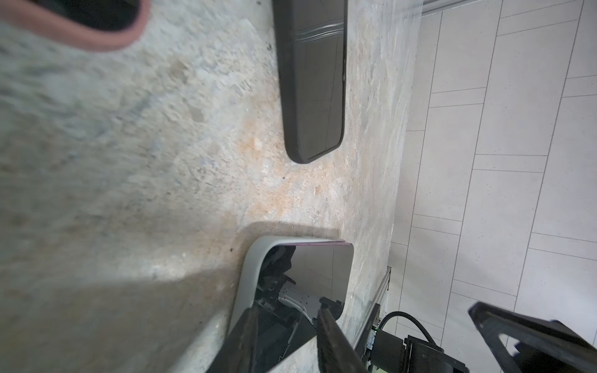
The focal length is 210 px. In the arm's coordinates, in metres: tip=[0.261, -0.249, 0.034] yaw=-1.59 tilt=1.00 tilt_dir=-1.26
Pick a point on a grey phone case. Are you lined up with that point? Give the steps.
Grey phone case: pixel (251, 277)
Going straight down, the gripper lands at: (258, 305)
Gap right in the image ~ -0.001 m
Gap up in the image ~ 0.014 m
Image right, in the arm's axes = (cos(yaw), sin(yaw)) = (cos(-1.59), sin(-1.59)) = (-0.019, -1.000)
Image up, in the arm's axes = (-sin(yaw), cos(yaw)) = (1.000, -0.019)
Move = gap right * image right + gap up * image up = -0.001 * (-0.019, -1.000) + 0.014 * (1.000, -0.019) = (0.014, 0.001) m
Goal = tip + move = (0.261, -0.249) + (0.014, 0.001) = (0.275, -0.248) m
Length of the move = sqrt(0.014**2 + 0.001**2) = 0.014 m
Lined up (within 0.02 m)? 0.014 < 0.02, so yes
